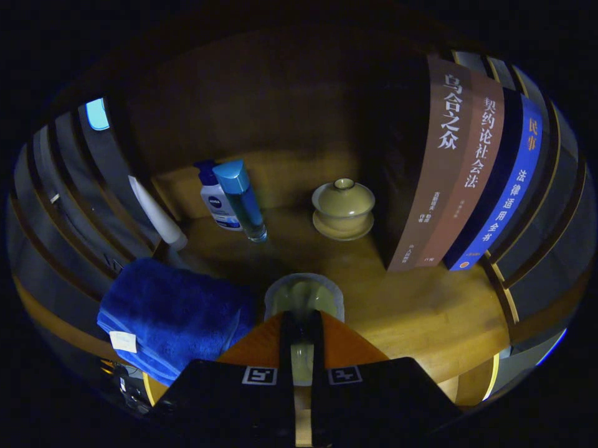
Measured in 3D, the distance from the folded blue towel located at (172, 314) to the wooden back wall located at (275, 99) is 30.3cm.
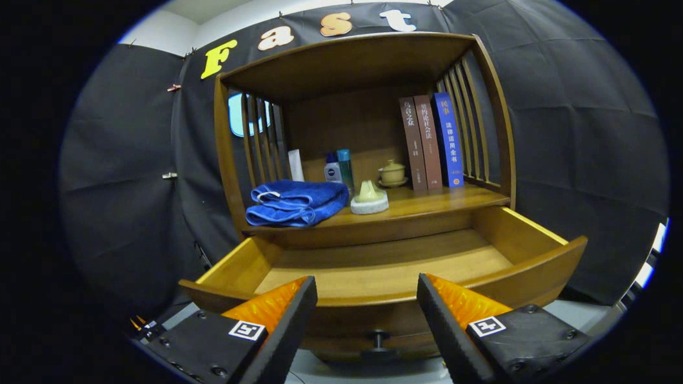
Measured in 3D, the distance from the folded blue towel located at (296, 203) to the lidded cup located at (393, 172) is 29.3cm.
